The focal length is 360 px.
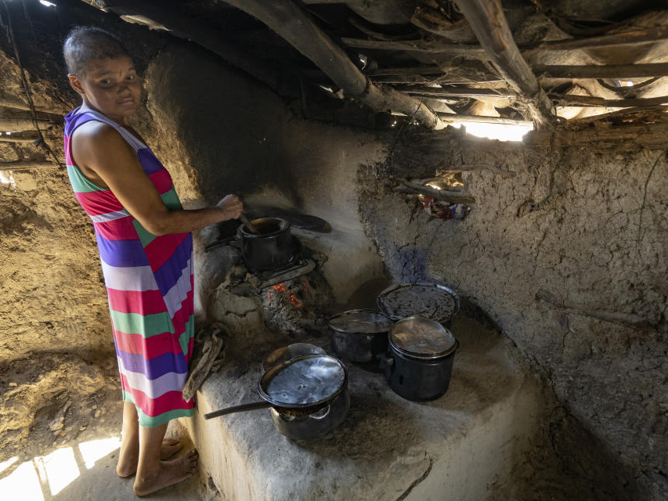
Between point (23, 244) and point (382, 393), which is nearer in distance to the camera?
point (382, 393)

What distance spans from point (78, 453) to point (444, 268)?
324 centimetres

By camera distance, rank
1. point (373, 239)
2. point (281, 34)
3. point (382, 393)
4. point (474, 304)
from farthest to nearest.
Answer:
1. point (373, 239)
2. point (474, 304)
3. point (382, 393)
4. point (281, 34)

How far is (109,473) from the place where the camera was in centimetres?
265

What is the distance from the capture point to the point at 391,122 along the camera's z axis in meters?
3.13

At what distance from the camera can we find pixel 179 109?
10.7 ft

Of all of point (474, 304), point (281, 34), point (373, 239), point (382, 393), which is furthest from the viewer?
point (373, 239)

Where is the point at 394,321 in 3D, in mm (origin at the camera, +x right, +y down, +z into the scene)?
(403, 472, 2430)

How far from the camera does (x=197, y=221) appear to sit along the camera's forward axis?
188 centimetres

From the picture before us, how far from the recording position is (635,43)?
129 centimetres

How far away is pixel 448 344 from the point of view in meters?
2.01

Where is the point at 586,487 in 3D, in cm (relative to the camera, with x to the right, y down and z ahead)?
(160, 150, 231)

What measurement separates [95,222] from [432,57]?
6.45 feet

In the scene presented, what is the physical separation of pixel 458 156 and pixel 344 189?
122 centimetres

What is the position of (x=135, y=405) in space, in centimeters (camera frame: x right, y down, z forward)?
(-123, 96, 226)

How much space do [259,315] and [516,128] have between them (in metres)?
4.86

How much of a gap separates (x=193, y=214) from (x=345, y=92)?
4.51ft

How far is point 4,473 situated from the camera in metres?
2.75

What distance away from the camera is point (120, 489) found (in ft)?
8.18

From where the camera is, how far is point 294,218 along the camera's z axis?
11.2 ft

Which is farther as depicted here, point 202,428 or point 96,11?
point 96,11

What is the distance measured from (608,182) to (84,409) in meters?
4.27

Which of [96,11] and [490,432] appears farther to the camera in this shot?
[96,11]
